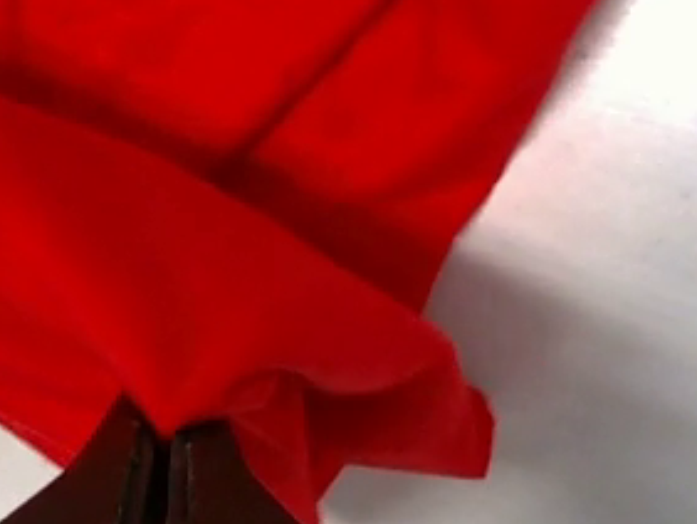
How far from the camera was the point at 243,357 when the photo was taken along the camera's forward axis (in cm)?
13.1

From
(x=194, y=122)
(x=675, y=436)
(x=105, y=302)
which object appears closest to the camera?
(x=105, y=302)

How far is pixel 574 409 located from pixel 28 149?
15.3cm

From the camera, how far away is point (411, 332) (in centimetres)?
18.4

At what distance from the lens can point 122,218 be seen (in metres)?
0.16

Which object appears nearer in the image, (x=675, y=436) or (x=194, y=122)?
(x=675, y=436)

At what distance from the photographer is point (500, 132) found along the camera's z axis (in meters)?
0.25

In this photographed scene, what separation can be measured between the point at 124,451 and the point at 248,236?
0.07m

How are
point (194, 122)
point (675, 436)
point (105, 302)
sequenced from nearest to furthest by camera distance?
point (105, 302) < point (675, 436) < point (194, 122)

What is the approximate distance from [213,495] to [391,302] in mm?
96

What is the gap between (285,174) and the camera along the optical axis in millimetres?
270

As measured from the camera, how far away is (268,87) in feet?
0.87

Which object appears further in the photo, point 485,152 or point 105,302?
point 485,152

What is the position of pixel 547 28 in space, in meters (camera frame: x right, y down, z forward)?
(0.046, -0.055, 0.238)

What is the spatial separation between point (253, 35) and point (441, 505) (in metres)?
0.14

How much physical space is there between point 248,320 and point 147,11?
167 millimetres

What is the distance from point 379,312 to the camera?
0.18 metres

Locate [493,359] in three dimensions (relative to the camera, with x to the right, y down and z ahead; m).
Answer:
(0.037, 0.026, 0.261)

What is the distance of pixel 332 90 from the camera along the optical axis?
26.2 cm

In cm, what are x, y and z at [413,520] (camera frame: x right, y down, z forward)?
(1.8, 7.3, 27.7)

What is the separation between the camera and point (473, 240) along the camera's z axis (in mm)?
258

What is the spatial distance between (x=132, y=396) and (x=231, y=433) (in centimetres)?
1.7

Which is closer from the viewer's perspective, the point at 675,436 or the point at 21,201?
the point at 21,201
